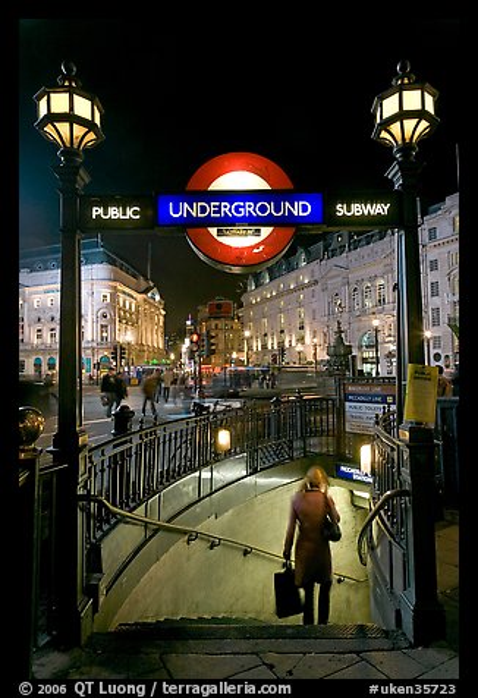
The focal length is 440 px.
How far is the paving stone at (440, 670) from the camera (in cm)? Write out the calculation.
Edge pixels: (420, 677), (458, 677)
Actual span ≈ 27.0 cm
Span in pixels = 458 - 420 = 38 px
Distance from the camera = focal length × actual span / span in pixels = 440 × 27.0 / 38 = 312.6 cm
